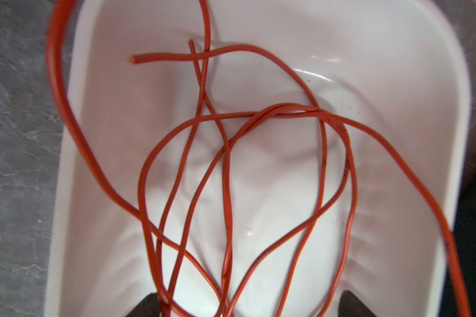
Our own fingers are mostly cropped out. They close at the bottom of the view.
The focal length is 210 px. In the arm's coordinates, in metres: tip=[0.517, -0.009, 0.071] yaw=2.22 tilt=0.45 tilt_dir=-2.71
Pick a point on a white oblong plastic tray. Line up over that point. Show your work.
White oblong plastic tray: pixel (372, 48)
Going straight down, the gripper lands at: (238, 256)
Gap right in the picture ≈ 0.066 m
Gap up in the picture ≈ 0.114 m
Picture right, in the arm's axes = (cos(yaw), sin(yaw)) = (cos(2.22), sin(2.22)) = (-0.605, 0.797)
Picture up, in the arm's axes = (-sin(yaw), cos(yaw)) = (-0.797, -0.605)
Move = gap right × picture right + gap up × picture up = 0.066 × (-0.605, 0.797) + 0.114 × (-0.797, -0.605) = (-0.131, -0.016) m
New position = tip + move = (0.517, -0.009) + (-0.131, -0.016) = (0.386, -0.025) m
Distance to move = √((-0.131)² + (-0.016)²) = 0.132 m
Lined up before moving (within 0.02 m)? 0.132 ≥ 0.02, so no
